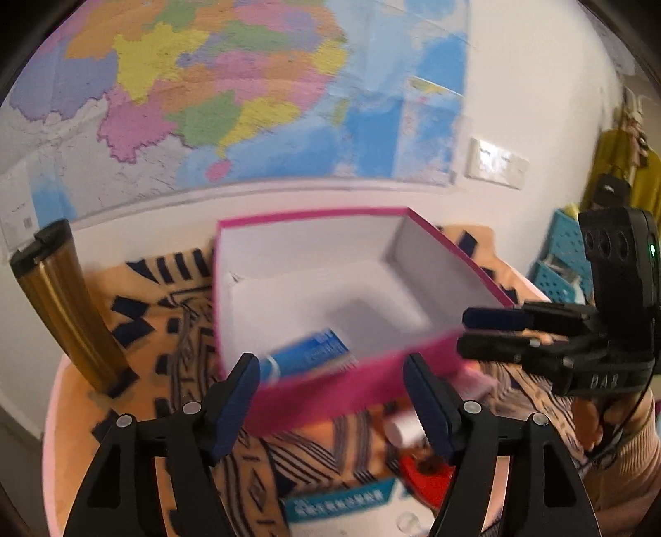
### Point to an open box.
<355, 388>

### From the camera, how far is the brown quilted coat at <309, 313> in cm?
I can't find the brown quilted coat in this picture.

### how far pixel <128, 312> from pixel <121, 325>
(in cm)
2.7 cm

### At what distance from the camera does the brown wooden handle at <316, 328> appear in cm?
I don't see the brown wooden handle anywhere in the frame.

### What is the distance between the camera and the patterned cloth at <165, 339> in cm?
Its depth is about 27.6 cm.

